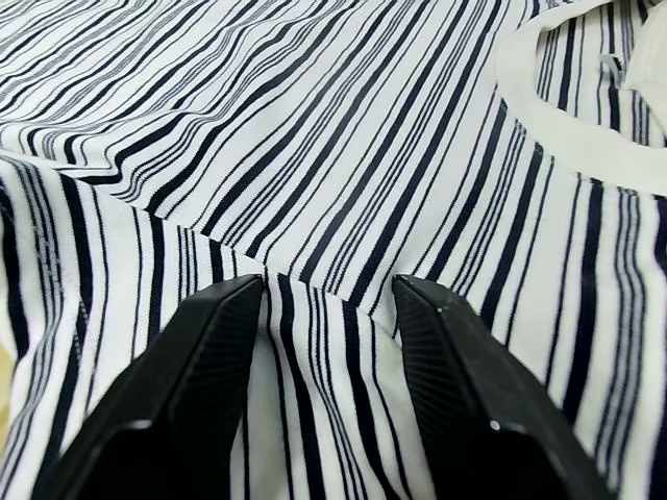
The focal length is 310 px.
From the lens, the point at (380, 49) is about 16.5 centimeters away.
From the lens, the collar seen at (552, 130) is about 13.0 centimeters away.
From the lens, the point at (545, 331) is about 8.8 centimeters away.
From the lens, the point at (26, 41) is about 17.7 centimeters away.
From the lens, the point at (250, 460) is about 7.7 centimeters away.
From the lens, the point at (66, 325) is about 9.1 centimeters away.
